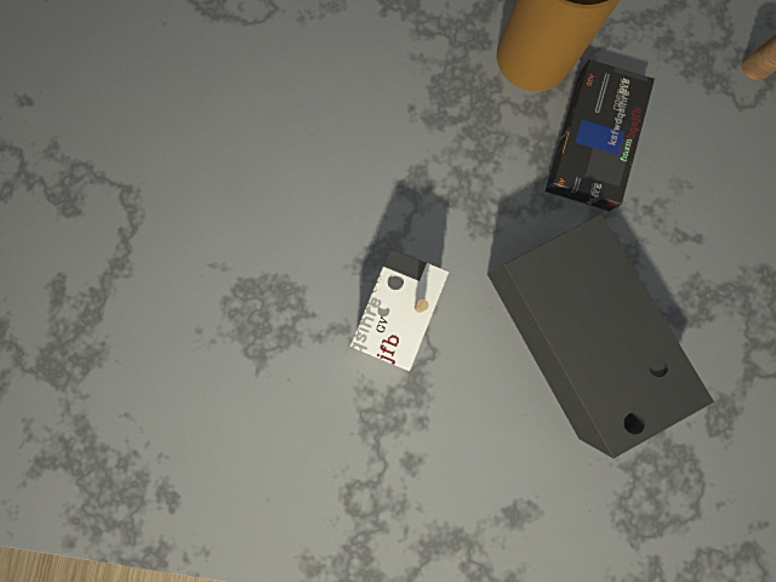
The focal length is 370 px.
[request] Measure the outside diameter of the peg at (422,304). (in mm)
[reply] 8
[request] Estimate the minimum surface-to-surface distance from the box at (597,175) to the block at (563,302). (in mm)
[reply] 29
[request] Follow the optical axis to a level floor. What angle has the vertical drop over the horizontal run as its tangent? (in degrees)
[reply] 84
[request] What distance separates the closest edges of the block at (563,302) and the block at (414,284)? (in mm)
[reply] 45
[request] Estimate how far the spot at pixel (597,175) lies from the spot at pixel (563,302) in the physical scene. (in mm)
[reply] 132
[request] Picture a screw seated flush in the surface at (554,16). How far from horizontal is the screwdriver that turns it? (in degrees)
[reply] 0
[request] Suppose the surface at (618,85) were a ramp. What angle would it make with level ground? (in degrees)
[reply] 0
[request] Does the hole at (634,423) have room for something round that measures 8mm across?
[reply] Yes
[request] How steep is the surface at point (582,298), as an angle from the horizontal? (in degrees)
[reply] 0
